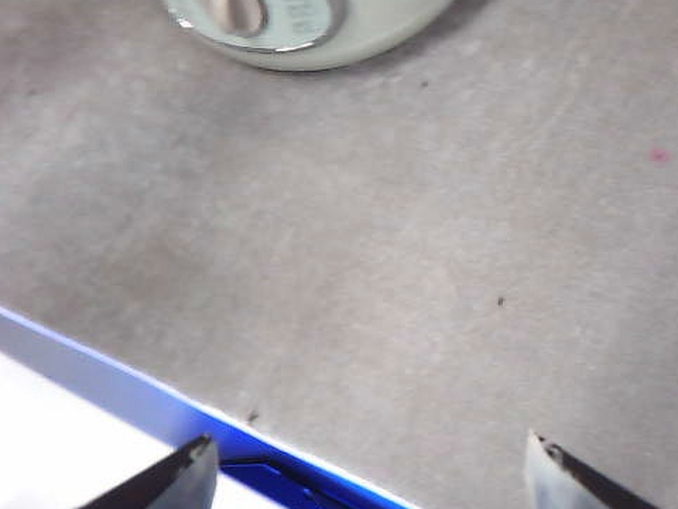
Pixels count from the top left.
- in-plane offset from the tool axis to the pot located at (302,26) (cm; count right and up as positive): [-4.6, +10.2]
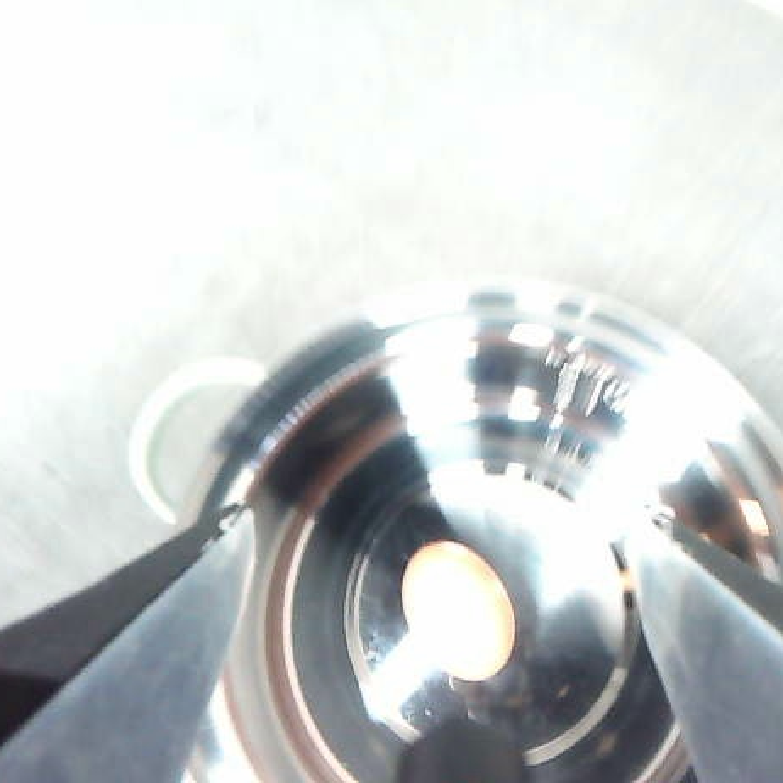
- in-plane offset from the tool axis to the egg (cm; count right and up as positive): [+0.3, -16.2]
